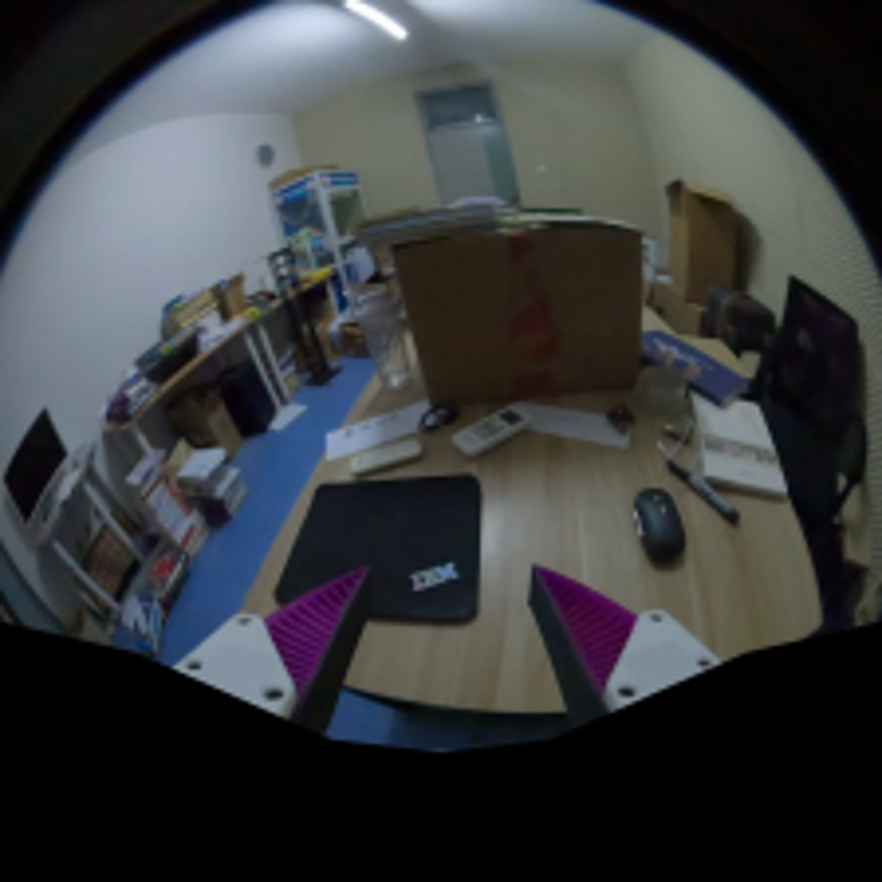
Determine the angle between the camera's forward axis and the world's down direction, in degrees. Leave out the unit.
52
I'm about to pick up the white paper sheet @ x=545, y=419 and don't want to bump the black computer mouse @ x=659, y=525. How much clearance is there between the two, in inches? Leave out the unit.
4.7
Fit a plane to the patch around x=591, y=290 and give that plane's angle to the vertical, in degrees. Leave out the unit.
1
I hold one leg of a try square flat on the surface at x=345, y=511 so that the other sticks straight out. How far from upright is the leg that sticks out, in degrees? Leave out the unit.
3
